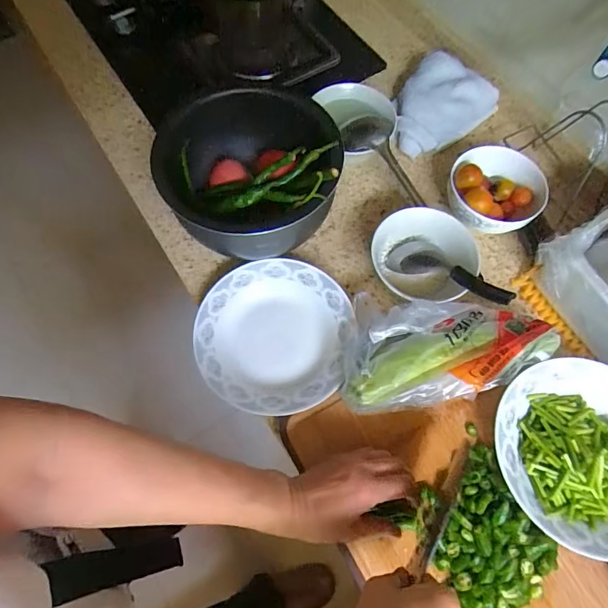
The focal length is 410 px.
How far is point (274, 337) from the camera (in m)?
0.497
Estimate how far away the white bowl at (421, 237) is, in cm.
53.0
